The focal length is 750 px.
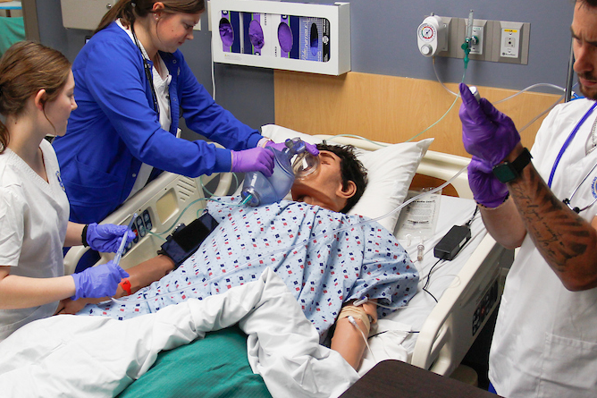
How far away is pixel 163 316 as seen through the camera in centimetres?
182

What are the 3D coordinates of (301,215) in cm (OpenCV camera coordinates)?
(1, 5, 230)

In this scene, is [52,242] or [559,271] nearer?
[559,271]

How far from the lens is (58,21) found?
3.79 meters

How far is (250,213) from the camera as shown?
2339mm

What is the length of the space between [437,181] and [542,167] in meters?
1.20

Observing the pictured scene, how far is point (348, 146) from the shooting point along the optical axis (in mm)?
2911

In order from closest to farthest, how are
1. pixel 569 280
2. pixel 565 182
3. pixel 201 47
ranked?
pixel 569 280
pixel 565 182
pixel 201 47

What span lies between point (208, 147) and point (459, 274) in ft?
2.99

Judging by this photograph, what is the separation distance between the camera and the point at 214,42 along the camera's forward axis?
10.8 feet

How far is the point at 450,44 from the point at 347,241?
0.97 meters

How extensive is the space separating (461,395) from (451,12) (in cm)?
173

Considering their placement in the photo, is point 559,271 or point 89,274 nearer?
point 559,271

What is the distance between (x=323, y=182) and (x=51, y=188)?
952mm

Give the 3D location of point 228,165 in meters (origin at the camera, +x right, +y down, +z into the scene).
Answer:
(-0.24, -0.11, 2.53)

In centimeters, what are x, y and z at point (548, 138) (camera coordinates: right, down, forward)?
(57, -14, 171)

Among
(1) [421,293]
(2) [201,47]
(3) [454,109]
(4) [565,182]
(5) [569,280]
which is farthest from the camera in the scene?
(2) [201,47]

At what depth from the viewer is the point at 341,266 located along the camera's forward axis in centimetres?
222

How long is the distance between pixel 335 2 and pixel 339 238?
118 centimetres

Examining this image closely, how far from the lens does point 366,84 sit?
3044 millimetres

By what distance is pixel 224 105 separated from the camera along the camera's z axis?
343 cm

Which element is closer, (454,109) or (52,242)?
(52,242)

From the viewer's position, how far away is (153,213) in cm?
275
